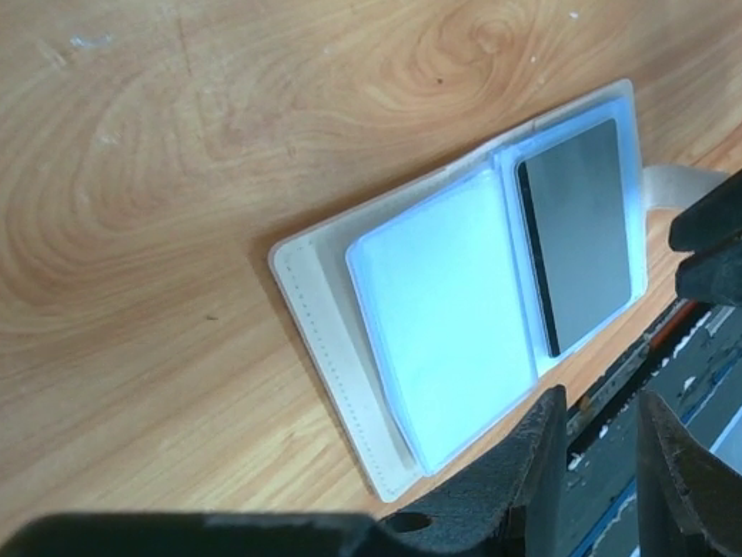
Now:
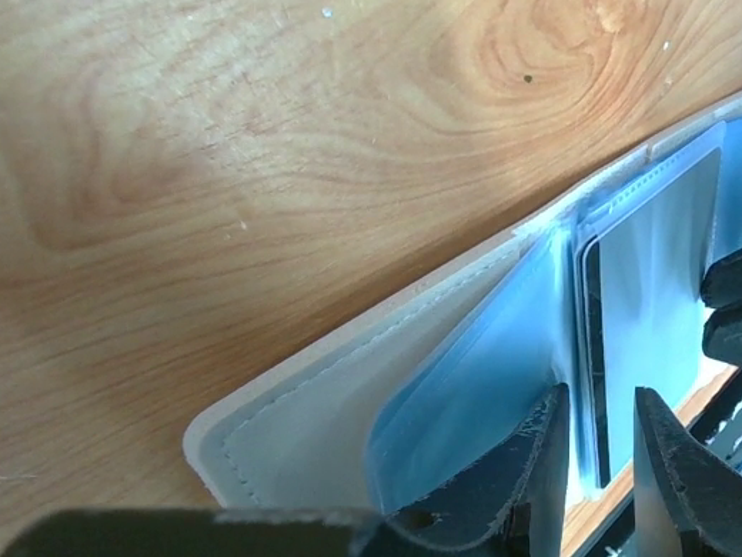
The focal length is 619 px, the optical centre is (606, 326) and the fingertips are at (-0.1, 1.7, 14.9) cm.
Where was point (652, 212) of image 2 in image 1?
[569, 153]
